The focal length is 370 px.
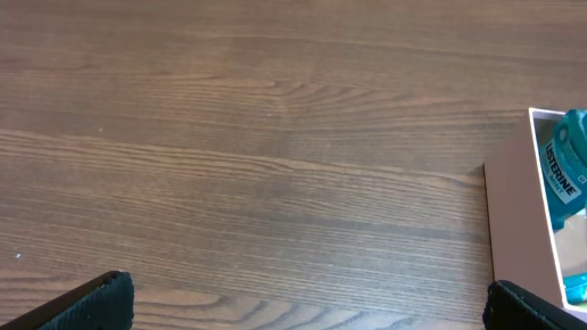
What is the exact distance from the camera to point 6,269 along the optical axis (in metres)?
0.37

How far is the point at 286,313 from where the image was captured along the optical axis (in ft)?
1.14

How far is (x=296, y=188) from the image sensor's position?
1.360 ft

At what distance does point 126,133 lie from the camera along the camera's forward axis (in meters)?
0.46

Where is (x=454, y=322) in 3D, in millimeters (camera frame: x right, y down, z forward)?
(151, 148, 340)

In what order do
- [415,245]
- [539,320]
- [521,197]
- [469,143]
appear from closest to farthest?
[539,320]
[521,197]
[415,245]
[469,143]

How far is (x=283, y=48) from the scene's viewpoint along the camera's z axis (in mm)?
533

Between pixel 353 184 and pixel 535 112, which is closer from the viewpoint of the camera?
pixel 535 112

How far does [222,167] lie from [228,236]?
8.4 centimetres

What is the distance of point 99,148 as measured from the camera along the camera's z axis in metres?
0.44

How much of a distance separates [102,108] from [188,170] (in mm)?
153

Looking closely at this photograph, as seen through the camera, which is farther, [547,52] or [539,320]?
[547,52]

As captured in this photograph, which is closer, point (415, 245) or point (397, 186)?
point (415, 245)

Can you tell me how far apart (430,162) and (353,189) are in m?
0.10

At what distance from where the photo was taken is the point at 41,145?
0.45 metres

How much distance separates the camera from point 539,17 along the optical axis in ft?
1.87

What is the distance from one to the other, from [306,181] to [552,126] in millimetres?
254

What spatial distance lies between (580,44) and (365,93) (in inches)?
13.95

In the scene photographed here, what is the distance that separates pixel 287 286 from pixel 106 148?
0.883ft

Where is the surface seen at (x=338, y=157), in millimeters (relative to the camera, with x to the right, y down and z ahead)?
(53, -9, 435)

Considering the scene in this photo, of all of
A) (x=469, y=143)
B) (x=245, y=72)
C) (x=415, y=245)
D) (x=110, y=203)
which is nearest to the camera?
(x=415, y=245)

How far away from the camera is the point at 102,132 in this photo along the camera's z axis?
0.46 m

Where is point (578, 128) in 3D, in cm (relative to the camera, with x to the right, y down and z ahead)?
(23.7, -3.1, 29.5)
